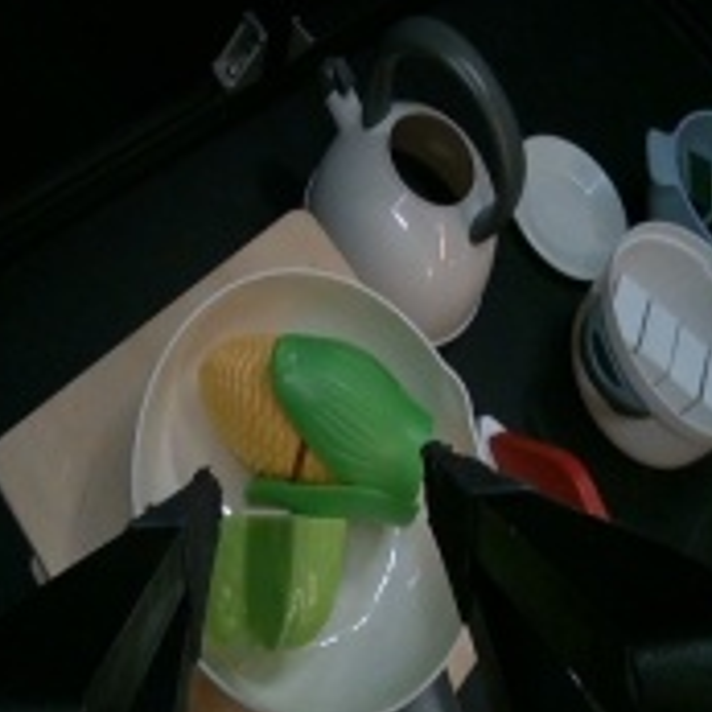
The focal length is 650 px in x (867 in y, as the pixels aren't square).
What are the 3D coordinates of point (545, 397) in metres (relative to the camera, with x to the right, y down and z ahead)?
(0.116, 0.019, 0.408)

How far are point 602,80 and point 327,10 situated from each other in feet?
0.773

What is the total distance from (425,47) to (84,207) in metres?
0.204

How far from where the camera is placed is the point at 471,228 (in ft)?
1.169

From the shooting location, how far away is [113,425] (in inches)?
7.44

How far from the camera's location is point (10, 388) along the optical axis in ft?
1.054

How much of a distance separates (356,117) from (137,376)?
21.5cm

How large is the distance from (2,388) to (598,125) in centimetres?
44.6

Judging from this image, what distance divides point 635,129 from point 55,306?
444mm

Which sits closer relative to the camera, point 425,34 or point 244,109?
point 425,34

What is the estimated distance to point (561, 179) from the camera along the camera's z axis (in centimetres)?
48.1

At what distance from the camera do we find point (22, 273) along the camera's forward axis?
1.134 feet

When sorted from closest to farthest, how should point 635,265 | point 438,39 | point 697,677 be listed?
point 697,677
point 438,39
point 635,265

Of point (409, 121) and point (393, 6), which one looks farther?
point (393, 6)

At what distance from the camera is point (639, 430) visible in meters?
0.383

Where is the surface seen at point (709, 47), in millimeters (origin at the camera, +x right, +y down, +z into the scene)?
(315, -207, 603)

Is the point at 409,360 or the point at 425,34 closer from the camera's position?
the point at 409,360

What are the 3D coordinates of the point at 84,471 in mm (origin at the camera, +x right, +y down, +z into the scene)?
(-79, 25, 182)

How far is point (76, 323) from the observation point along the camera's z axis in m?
0.343

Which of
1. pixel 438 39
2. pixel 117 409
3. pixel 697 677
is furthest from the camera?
pixel 438 39

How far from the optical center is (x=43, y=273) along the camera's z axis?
13.73 inches

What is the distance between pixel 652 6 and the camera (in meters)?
0.599

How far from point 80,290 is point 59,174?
0.172ft
